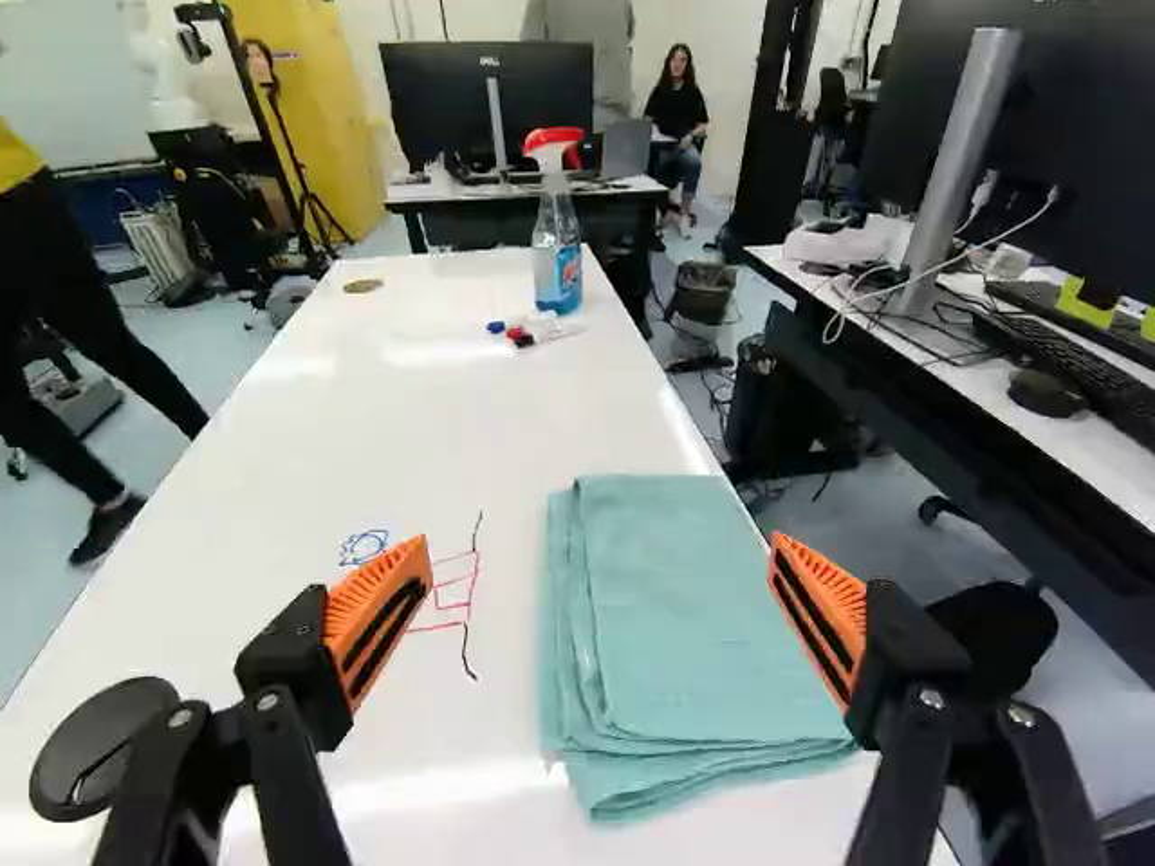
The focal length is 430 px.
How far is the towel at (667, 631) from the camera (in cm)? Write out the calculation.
True size ≈ 24.0 cm
Edge pixels: (623, 475), (711, 787)
Size in the image = √((711 − 623)² + (787 − 475)²) = 324 px
Depth = focal length × true size ÷ size in the image = 430 × 24.0 ÷ 324 = 31.9 cm
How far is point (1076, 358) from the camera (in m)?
0.583
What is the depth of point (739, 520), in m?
0.401
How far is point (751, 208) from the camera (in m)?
3.235
